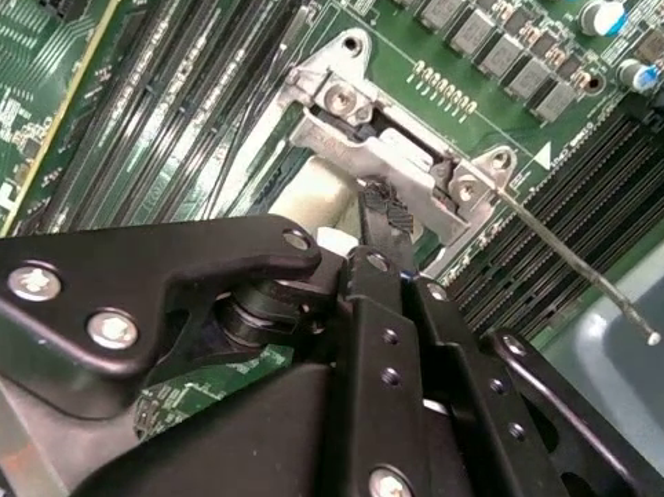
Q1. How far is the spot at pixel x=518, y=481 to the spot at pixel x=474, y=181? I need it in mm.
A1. roughly 101 mm

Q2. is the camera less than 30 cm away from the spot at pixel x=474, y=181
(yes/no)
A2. yes

